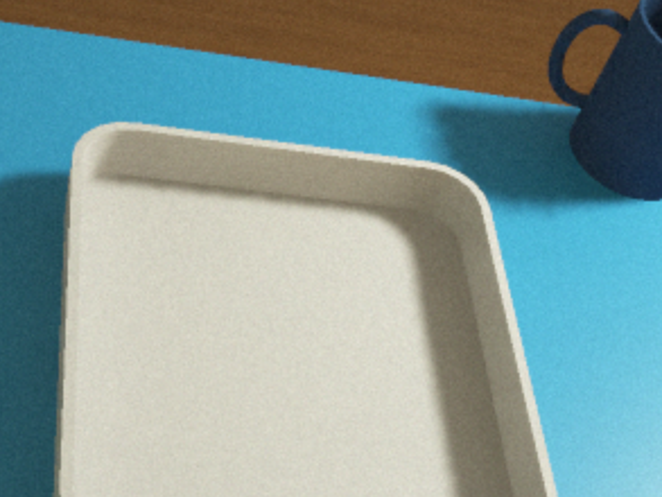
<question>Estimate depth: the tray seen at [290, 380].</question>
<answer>25.9 in</answer>
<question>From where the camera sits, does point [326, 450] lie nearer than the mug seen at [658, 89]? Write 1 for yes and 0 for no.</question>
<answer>1</answer>
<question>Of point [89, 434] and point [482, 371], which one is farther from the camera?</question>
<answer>point [482, 371]</answer>
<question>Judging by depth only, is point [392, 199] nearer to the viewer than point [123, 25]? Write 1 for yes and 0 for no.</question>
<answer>1</answer>
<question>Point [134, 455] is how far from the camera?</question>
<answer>23.8 in</answer>
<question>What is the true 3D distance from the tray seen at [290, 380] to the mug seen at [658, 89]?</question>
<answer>12.1 in</answer>
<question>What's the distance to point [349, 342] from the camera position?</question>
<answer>27.1 in</answer>
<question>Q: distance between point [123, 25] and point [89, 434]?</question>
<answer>58.9 in</answer>
